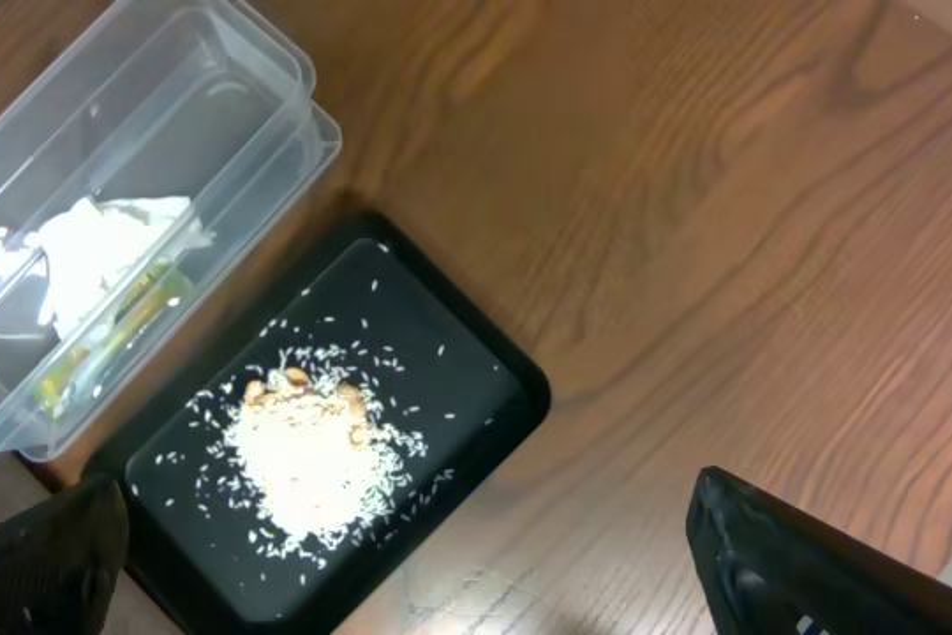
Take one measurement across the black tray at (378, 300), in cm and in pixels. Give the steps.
True span ≈ 29.7 cm
Opposite edges: (156, 597), (465, 300)
Span in the image = √((465 - 156)² + (597 - 300)²) = 429 px
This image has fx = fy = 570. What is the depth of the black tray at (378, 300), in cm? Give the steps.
Distance = focal length · true span / span in the image = 570 · 29.7 / 429 = 39.5 cm
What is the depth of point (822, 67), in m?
0.421
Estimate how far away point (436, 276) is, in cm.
41.2
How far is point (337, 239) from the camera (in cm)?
42.0
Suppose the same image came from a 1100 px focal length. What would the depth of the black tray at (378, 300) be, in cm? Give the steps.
Distance = focal length · true span / span in the image = 1100 · 29.7 / 429 = 76.2 cm
